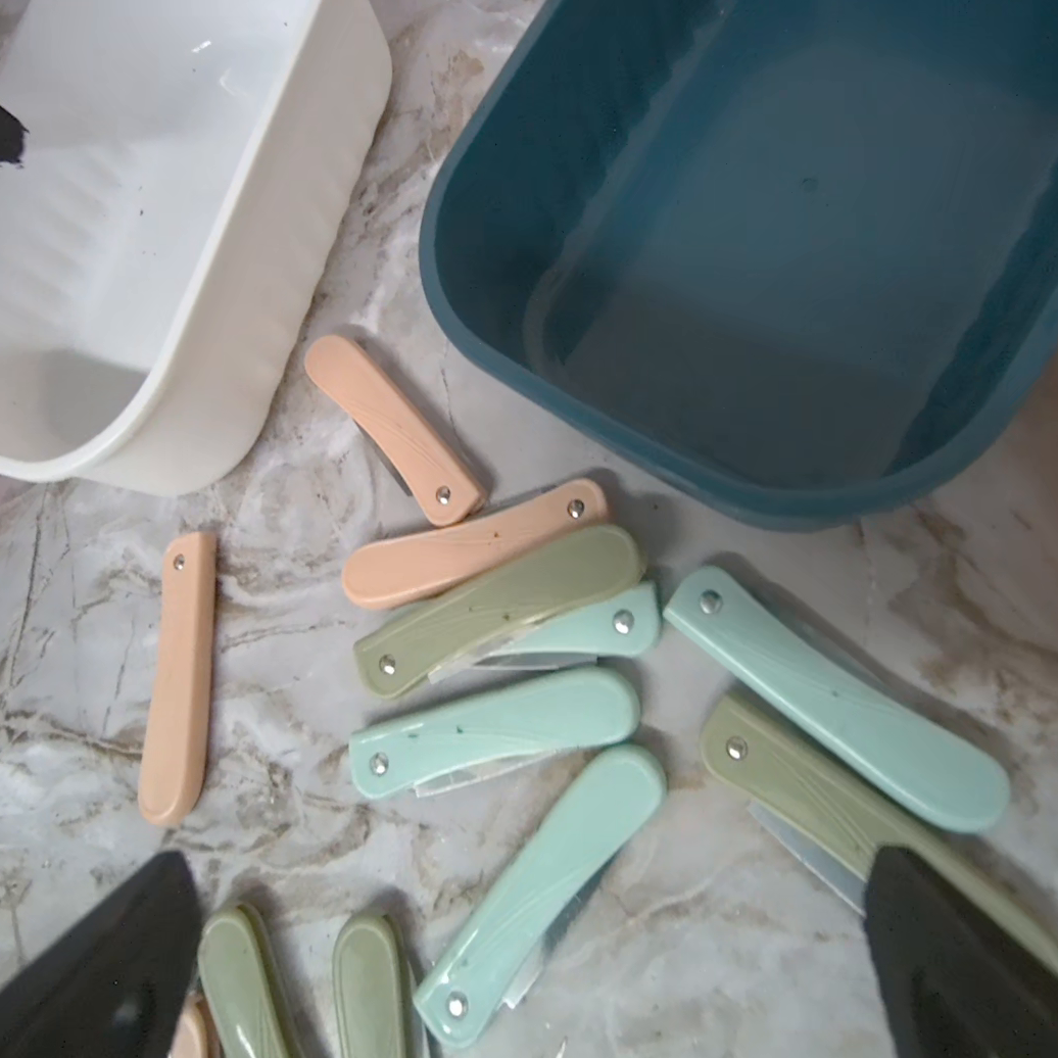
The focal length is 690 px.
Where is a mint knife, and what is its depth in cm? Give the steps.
Location: (547, 883)
Opposite edges: (437, 1035), (645, 751)
Size in the image = √((645 − 437)² + (1035 − 751)²) = 352 px
Real size ≈ 9.9 cm
Depth = focal length × real size / size in the image = 690 × 9.9 / 352 = 19.4 cm
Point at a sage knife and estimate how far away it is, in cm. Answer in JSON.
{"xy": [788, 786], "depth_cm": 18.8}
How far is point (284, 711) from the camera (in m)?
0.250
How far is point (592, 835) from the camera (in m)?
0.200
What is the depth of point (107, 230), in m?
0.342
